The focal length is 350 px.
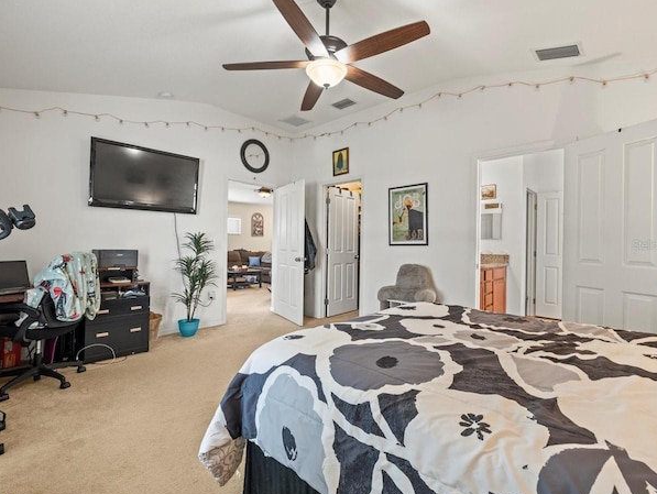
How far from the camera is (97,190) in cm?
368

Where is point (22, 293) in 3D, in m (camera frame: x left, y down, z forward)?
(2.47, 0.37, 2.82)

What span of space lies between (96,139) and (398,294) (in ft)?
11.9

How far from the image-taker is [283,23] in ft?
8.56

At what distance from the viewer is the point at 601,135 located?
2.70m

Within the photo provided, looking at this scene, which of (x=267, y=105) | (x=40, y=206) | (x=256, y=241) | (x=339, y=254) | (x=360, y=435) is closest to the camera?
(x=360, y=435)

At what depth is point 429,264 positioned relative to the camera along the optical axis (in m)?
3.95

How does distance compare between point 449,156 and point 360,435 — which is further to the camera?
point 449,156

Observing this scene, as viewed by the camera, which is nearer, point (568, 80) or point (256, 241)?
point (568, 80)

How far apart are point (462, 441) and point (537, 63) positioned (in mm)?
3422

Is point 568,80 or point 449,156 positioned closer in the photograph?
point 568,80

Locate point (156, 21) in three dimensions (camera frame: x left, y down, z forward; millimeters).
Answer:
(1249, -1644, 2524)

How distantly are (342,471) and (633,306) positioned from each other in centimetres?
268

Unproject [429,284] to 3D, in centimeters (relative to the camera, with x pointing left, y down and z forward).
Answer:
(-114, 42, 387)

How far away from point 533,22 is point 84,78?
387cm

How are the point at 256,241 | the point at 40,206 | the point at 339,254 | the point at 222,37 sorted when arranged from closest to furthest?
the point at 222,37, the point at 40,206, the point at 339,254, the point at 256,241

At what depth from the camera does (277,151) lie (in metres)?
5.32

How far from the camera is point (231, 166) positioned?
475cm

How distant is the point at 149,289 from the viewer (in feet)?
12.4

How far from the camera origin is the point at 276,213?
17.1 ft

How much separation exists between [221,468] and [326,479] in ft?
1.89

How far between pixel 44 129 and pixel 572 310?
5.17m

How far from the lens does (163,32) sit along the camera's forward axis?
2.66 m
